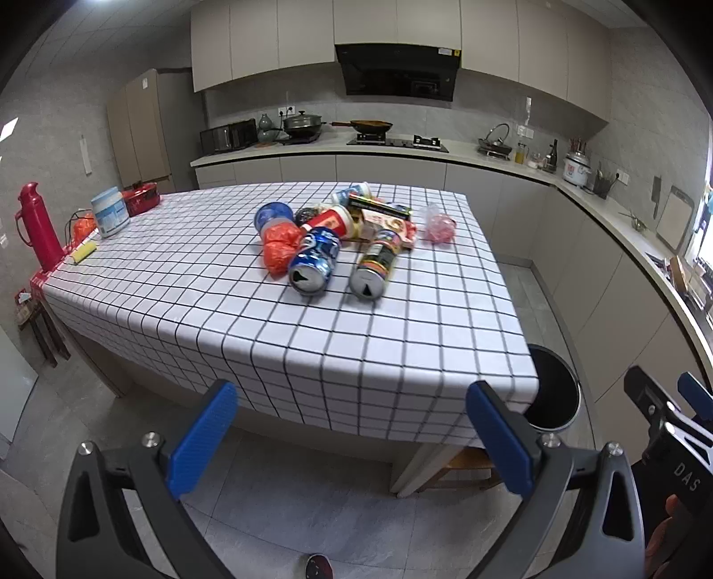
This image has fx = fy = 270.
Question: does the camera sit more than 0.57 metres from the spot at pixel (x=329, y=414)
Answer yes or no.
Answer: No

Question: does the camera sit more than 1.7 metres from the spot at pixel (x=350, y=472)
Answer yes or no.
Answer: No

Question: does the camera sit more than 3 metres from the spot at pixel (x=205, y=161)
Answer yes or no.
Answer: No

Question: does the camera sit more than 0.3 metres from the spot at pixel (x=260, y=530)
Answer yes or no.
Answer: Yes

Question: does the camera sit more than 0.3 metres from the spot at pixel (x=375, y=196)
Answer yes or no.
Answer: Yes

Question: does the camera sit more than 0.2 metres from the spot at pixel (x=423, y=265)
Answer yes or no.
Answer: Yes

